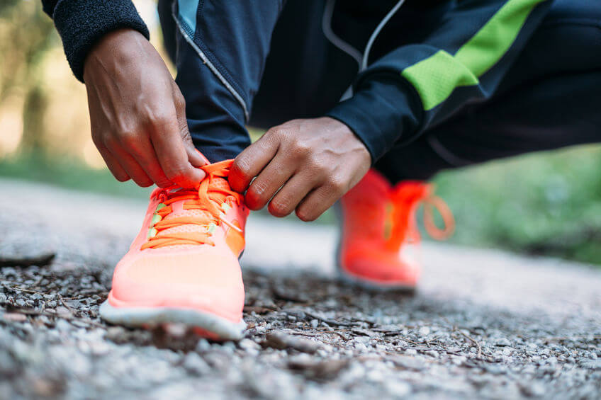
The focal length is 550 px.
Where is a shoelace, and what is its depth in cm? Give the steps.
Location: (193, 201)
Opposite edges: (141, 249), (231, 164)
Size in pixels = sqrt((231 - 141)**2 + (249 - 164)**2) = 124 px
Real size ~ 9.8 cm
Distance = focal length * real size / size in pixels = 550 * 9.8 / 124 = 43.5 cm
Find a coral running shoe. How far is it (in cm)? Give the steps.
Location: (185, 262)
Opposite edges: (156, 324), (232, 160)
Size in pixels = sqrt((232 - 156)**2 + (324 - 160)**2) = 181 px
Real size ~ 13.1 cm
Distance = focal length * real size / size in pixels = 550 * 13.1 / 181 = 39.8 cm
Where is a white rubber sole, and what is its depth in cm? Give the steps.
Location: (172, 317)
Opposite edges: (100, 310), (244, 328)
Size in pixels = sqrt((244 - 100)**2 + (328 - 310)**2) = 145 px
Real size ~ 9.5 cm
Distance = focal length * real size / size in pixels = 550 * 9.5 / 145 = 36.0 cm
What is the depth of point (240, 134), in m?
0.466
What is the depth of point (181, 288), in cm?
36.8
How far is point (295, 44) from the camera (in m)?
0.611
